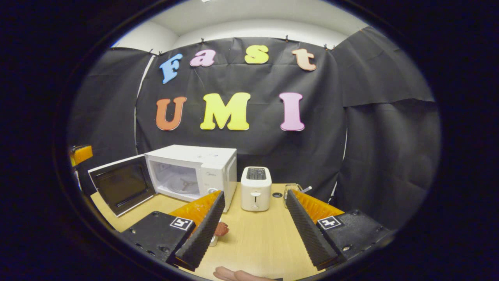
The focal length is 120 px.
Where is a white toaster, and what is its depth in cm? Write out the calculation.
Pixel: (255, 189)
Opposite edges: (240, 188), (271, 190)
Span in pixels = √((271 - 240)² + (190 - 188)²) = 31 px
Physical span ≈ 12.2 cm
Depth = focal length · physical span / span in pixels = 120 · 12.2 / 31 = 47.2 cm
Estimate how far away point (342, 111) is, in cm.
74.9
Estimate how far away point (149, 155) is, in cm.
46.1
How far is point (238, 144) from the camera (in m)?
0.880
